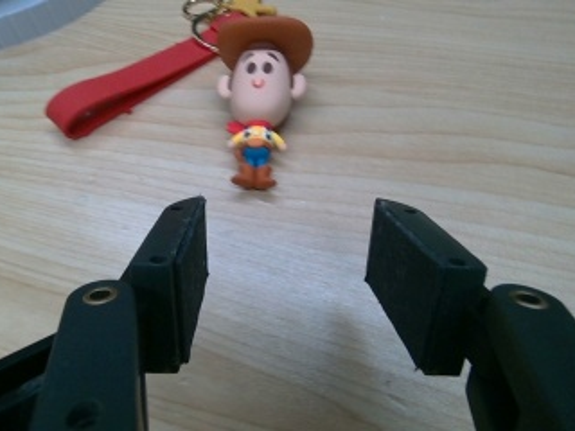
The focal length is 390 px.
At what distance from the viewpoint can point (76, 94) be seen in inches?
6.10

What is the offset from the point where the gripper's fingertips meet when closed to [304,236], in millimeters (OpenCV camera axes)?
(6, 1, 25)

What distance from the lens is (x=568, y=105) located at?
0.584ft

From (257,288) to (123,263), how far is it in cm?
4.7

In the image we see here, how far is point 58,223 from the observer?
0.137 metres

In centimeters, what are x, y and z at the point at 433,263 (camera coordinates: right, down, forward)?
(2.7, 0.9, 7.4)

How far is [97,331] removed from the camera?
0.184 ft

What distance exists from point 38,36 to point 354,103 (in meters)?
0.171

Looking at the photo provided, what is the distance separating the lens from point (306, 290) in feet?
0.418

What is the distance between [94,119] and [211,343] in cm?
11.1

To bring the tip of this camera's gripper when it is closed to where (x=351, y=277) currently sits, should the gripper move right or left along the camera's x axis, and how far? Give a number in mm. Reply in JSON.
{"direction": "right", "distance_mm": 21}

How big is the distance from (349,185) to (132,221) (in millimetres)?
82

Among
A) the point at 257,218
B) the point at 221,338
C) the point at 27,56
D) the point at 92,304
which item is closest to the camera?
the point at 92,304

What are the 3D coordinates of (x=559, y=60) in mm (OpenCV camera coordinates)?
(129, -74, 195)

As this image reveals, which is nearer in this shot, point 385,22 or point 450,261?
point 450,261

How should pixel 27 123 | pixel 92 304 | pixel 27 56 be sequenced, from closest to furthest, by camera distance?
pixel 92 304
pixel 27 123
pixel 27 56

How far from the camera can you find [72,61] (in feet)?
0.616

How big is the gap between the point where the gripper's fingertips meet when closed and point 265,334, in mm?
31

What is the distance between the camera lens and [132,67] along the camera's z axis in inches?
6.82

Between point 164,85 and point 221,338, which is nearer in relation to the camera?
point 221,338

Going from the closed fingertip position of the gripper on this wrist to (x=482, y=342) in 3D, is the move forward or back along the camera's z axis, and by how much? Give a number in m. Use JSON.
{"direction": "back", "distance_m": 0.044}

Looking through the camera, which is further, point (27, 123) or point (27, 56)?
point (27, 56)

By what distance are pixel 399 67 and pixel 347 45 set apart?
29 millimetres

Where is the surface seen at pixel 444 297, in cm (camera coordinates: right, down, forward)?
(2.8, 1.5, 7.3)

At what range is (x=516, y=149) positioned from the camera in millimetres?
163

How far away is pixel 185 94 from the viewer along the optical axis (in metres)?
0.177

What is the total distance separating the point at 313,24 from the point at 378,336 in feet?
0.541
